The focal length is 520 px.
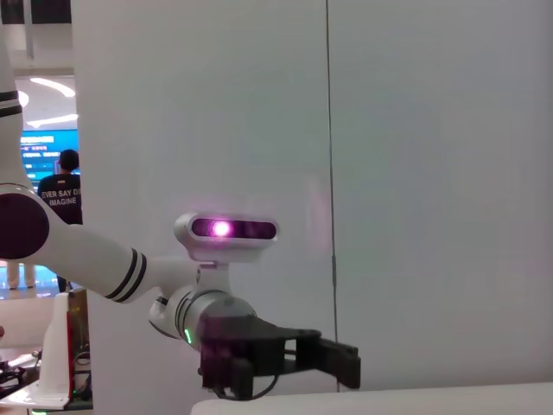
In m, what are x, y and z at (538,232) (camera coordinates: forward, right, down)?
(0.794, 0.385, 0.035)

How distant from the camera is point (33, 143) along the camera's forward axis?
3870mm

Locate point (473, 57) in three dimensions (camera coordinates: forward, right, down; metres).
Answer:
(0.767, 0.277, -0.220)

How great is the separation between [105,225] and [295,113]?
325 millimetres

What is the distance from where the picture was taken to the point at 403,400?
773 millimetres

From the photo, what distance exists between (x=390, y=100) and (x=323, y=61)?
113mm

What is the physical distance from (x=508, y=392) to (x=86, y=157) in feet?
2.353

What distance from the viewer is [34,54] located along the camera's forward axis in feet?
12.707

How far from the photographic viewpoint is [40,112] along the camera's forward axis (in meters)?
3.906

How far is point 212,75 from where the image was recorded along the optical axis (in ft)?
2.506

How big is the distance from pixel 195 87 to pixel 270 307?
1.134 feet

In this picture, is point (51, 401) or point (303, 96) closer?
point (303, 96)

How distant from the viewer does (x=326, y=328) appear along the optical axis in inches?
31.46

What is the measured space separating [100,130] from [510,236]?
0.628 meters

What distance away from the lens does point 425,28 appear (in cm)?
76.2

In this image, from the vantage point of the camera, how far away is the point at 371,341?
2.638 feet

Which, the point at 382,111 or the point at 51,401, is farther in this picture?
the point at 51,401

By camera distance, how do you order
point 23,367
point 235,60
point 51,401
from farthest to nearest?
point 23,367 > point 51,401 > point 235,60

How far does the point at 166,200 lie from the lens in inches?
30.64

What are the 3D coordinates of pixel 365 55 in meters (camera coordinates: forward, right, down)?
(0.764, 0.122, -0.223)

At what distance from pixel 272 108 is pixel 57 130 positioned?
3528mm

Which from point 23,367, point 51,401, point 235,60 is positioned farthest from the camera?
point 23,367

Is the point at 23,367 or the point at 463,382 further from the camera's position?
the point at 23,367
